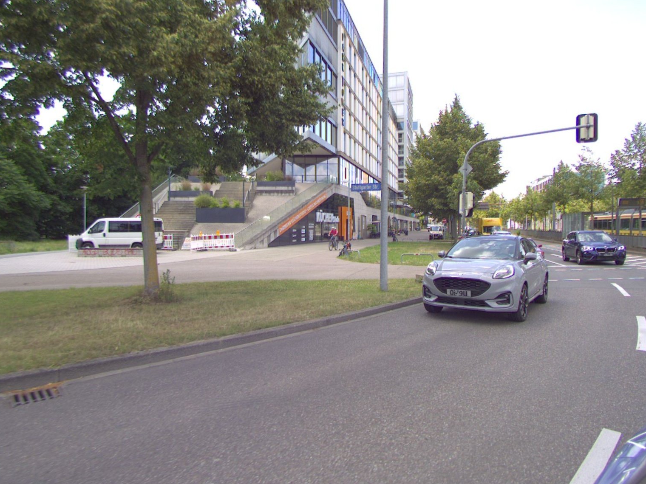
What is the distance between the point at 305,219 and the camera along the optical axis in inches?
1562

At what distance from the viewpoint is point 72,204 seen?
48.2 meters

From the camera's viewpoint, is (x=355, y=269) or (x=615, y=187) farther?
(x=615, y=187)

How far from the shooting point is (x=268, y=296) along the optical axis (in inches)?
404

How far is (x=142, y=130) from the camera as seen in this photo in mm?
7778

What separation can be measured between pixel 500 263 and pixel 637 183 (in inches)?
1105

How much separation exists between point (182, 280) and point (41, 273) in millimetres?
5565

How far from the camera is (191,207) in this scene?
1448 inches

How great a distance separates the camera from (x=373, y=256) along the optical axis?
22588 mm

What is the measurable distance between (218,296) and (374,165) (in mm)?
65645

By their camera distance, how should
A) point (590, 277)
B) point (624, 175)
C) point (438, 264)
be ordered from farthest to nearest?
point (624, 175), point (590, 277), point (438, 264)

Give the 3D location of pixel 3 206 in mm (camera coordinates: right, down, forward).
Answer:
(-28790, -3098, 36481)

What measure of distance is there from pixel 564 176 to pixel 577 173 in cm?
901

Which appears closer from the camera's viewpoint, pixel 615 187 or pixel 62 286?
pixel 62 286

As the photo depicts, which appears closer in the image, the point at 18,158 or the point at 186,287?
the point at 186,287

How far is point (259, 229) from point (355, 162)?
2860 cm

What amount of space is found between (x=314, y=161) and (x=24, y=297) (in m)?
47.3

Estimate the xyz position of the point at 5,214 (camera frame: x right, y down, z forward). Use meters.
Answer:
(-32.43, -2.67, 41.41)

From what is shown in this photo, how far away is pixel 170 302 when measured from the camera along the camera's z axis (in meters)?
9.53

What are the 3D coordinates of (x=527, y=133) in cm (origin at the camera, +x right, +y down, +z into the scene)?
(730, -373, 1544)

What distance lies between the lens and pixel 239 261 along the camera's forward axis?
63.6ft

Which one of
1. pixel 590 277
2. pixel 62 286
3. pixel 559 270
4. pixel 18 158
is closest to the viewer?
pixel 62 286

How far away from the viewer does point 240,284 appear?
12.5 m
